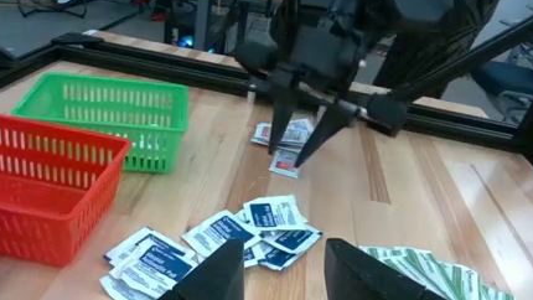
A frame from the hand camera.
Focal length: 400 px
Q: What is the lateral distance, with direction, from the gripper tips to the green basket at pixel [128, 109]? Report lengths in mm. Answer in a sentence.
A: The lateral shift required before the jaws line up with the green basket is 152 mm left.
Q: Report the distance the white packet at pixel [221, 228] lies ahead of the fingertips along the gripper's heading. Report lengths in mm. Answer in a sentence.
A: The approach depth from the fingertips to the white packet at pixel [221, 228] is about 213 mm.
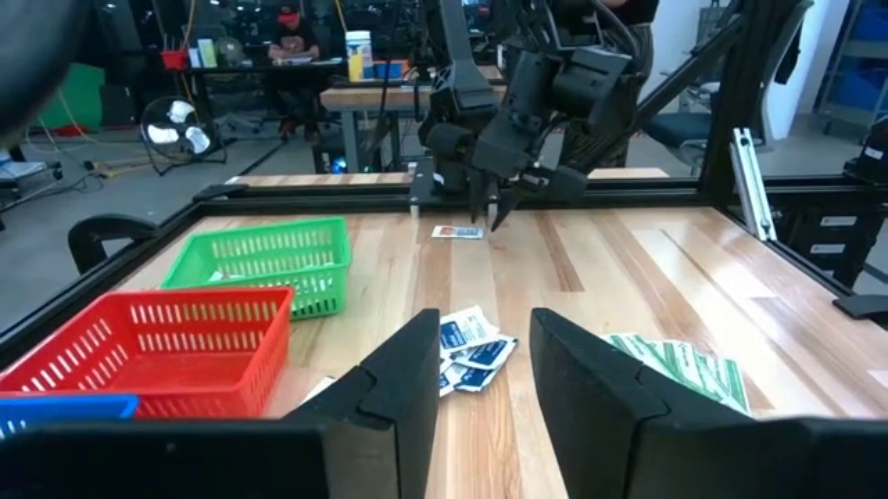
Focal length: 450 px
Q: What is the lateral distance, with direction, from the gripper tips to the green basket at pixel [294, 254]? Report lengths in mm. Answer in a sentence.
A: The lateral shift required before the jaws line up with the green basket is 174 mm left.
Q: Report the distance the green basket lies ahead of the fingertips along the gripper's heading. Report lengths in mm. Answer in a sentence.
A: The approach depth from the fingertips to the green basket is about 354 mm.
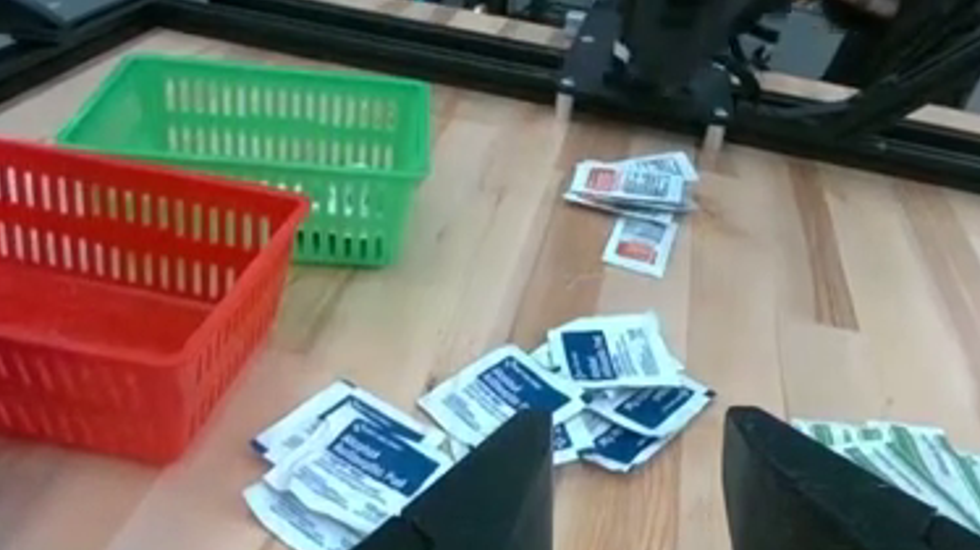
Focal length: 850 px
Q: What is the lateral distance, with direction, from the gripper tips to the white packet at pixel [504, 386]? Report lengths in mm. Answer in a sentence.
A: The lateral shift required before the jaws line up with the white packet at pixel [504, 386] is 36 mm left.
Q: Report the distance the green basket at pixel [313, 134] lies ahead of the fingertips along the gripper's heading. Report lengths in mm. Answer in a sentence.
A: The approach depth from the fingertips to the green basket is about 367 mm.
